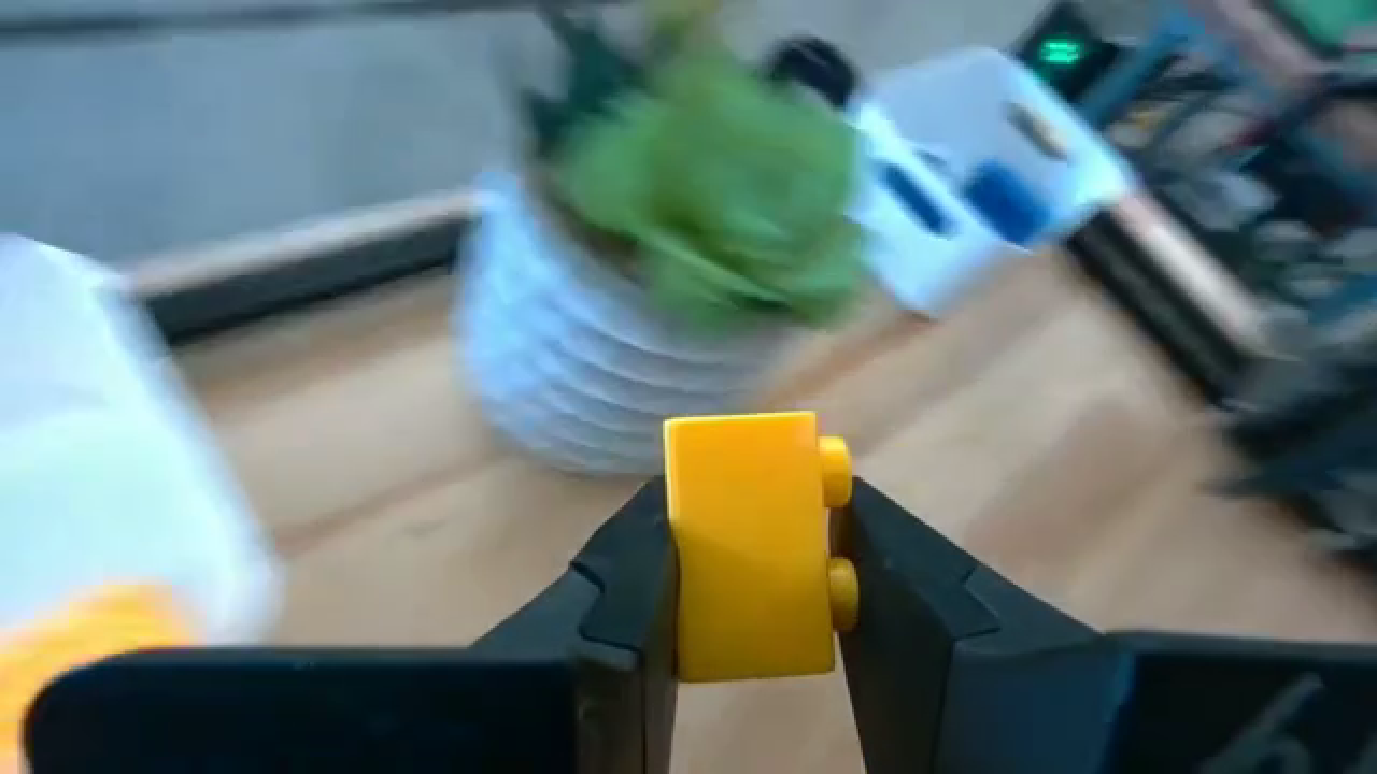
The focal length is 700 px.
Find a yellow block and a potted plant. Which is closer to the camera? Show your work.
Yellow block: at (758, 476), depth ~ 9.1 cm
Potted plant: at (661, 246), depth ~ 19.1 cm
Comparison: 9.1 < 19.1
Answer: yellow block
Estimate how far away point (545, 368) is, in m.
0.247
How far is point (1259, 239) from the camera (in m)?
2.283
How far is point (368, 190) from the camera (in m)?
1.433
